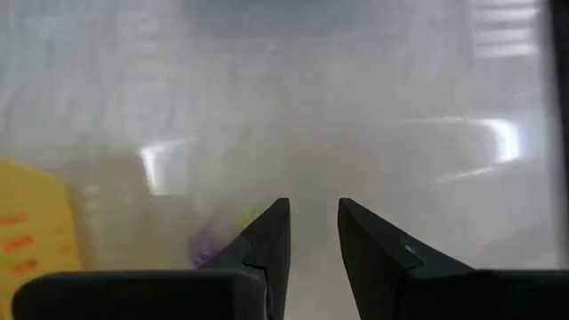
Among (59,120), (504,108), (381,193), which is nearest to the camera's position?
(59,120)

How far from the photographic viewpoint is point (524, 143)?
163 millimetres

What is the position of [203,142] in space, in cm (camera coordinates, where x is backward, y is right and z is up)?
(-12.2, -3.6, 0.8)

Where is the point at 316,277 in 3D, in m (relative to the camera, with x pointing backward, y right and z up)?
(-0.123, 0.012, -0.050)

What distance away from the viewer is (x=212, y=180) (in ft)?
0.401

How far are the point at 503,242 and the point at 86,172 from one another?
201 mm

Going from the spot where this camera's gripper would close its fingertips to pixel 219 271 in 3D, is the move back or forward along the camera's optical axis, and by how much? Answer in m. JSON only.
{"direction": "back", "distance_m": 0.073}

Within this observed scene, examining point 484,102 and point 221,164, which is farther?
point 484,102

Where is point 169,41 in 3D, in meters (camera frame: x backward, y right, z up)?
(-0.123, -0.051, 0.052)

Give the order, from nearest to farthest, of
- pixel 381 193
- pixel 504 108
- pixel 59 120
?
1. pixel 59 120
2. pixel 381 193
3. pixel 504 108

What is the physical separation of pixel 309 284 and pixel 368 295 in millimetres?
50

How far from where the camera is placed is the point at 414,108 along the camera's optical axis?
148mm

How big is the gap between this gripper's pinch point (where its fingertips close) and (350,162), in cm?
3.8

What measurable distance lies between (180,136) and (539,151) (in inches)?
7.71

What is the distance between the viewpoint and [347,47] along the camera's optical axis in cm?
14.3

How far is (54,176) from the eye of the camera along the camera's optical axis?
0.110 metres

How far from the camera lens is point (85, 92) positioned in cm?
11.1

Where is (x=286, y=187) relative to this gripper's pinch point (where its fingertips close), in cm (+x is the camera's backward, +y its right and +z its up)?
(-1.6, -1.0, 0.8)

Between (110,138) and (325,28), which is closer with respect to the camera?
(110,138)

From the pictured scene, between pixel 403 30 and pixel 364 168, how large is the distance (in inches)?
3.12

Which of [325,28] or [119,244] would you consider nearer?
[119,244]

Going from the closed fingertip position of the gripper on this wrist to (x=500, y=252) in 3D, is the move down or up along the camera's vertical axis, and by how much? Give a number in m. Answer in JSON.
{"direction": "down", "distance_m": 0.028}

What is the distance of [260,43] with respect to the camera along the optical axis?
5.21 inches

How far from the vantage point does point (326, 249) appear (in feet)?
0.414

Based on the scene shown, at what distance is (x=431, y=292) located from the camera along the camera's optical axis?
48 mm

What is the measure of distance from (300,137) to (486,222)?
10.9cm

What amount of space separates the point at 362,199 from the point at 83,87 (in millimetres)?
126
